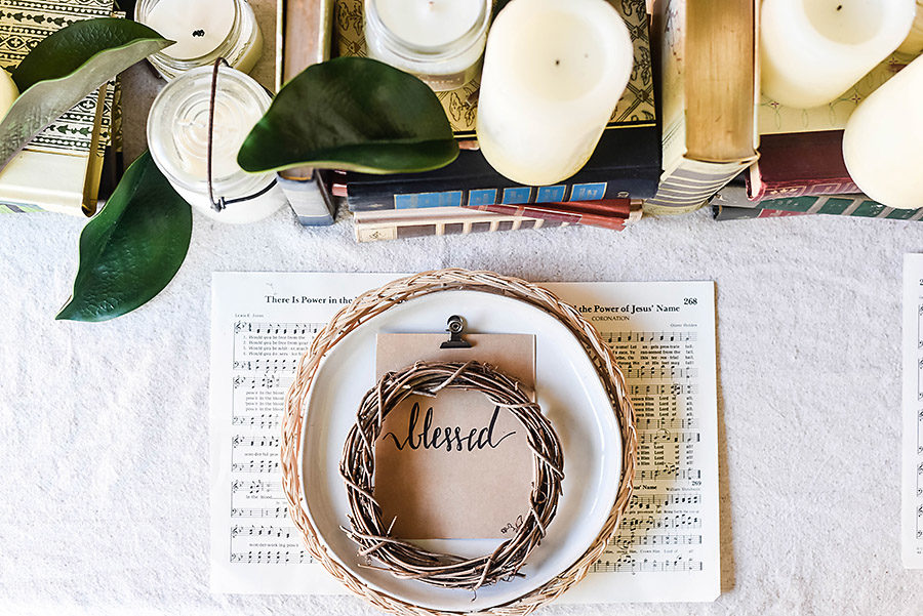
<question>the depth at the hardcover book at (448, 226)?
A) 1.907 m B) 0.262 m C) 0.984 m D) 0.508 m</question>
<answer>C) 0.984 m</answer>
<question>What depth does the camera see the brown book at (576, 211) at?
A) 0.941 m B) 1.377 m</question>
<answer>A) 0.941 m</answer>
<question>how far apart the sheet music page at (653, 379) and the brown book at (576, 211)
A) 0.086 m B) 0.177 m C) 0.366 m D) 0.756 m</question>
<answer>B) 0.177 m</answer>
<question>Could you estimate how far the white dinner plate at (555, 398) is from the camera?
A) 0.548 m B) 0.986 m</question>
<answer>B) 0.986 m</answer>
<question>Quick check: how far is the kraft paper card at (454, 445) from the white dinner plate at (555, 398)?
A) 0.155 m B) 0.095 m C) 0.058 m D) 0.254 m</question>
<answer>B) 0.095 m</answer>
<question>Determine whether the glass jar candle at (228, 139) is positioned at a distance of less than 2 m from the camera.
A) No B) Yes</question>
<answer>B) Yes</answer>
